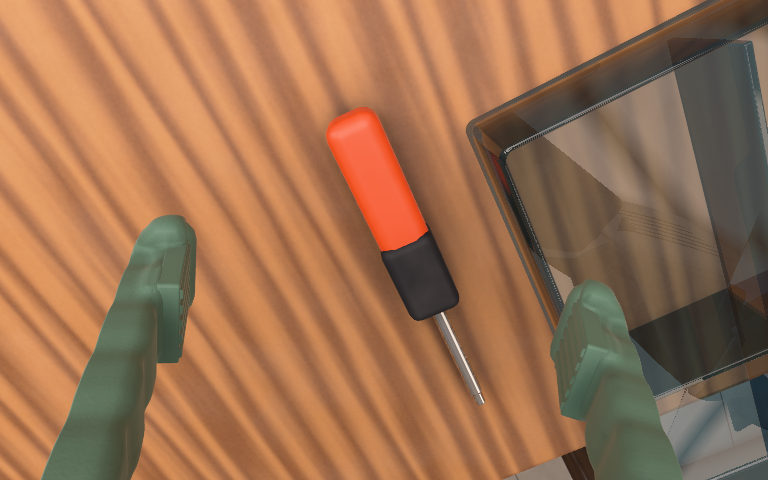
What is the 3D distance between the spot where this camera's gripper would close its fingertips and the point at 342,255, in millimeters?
121

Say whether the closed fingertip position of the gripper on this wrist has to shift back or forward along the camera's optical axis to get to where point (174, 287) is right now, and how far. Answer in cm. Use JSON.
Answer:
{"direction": "back", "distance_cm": 4.4}

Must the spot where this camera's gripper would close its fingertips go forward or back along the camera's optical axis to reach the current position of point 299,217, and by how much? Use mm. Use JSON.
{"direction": "forward", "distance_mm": 107}

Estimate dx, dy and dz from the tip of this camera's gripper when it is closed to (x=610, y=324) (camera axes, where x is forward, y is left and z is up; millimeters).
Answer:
(-20, -70, -9)

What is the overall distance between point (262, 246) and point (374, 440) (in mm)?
162

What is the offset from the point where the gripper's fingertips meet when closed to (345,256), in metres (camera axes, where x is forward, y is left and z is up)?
(0.119, 0.022, 0.007)

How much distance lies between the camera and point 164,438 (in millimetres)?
337

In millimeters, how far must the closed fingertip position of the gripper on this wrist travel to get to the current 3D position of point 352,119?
100

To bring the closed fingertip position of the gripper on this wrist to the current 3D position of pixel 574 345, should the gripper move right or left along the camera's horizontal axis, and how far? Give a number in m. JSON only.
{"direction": "right", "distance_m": 0.058}

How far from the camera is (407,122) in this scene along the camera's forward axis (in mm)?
267

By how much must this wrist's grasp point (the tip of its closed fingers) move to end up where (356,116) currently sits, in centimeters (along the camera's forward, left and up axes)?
(6.6, 1.2, 7.6)

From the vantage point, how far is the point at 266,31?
245 mm

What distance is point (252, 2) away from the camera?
239mm

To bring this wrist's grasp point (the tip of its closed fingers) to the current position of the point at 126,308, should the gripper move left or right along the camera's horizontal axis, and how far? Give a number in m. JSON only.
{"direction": "left", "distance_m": 0.061}

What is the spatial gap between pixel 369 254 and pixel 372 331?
2.08 inches

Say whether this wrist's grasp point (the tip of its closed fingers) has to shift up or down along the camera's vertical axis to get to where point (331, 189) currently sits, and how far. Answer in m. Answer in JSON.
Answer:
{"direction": "up", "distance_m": 0.045}

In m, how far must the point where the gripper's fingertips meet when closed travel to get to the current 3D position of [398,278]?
0.096

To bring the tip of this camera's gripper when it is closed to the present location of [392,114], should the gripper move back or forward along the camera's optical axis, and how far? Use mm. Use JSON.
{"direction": "forward", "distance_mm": 89}

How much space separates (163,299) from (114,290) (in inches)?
7.41

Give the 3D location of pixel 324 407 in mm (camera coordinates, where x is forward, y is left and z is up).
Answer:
(337, 40, -111)
